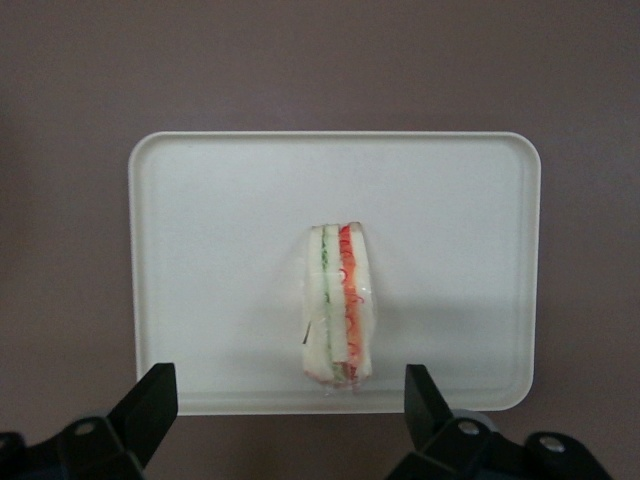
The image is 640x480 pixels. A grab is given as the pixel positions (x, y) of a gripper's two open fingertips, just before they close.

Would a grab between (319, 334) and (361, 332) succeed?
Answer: No

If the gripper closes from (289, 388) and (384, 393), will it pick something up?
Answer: No

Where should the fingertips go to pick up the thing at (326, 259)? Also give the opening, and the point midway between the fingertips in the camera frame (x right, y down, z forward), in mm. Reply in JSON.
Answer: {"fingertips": [[293, 320], [389, 326]], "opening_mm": 76, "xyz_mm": [15, 62, 307]}

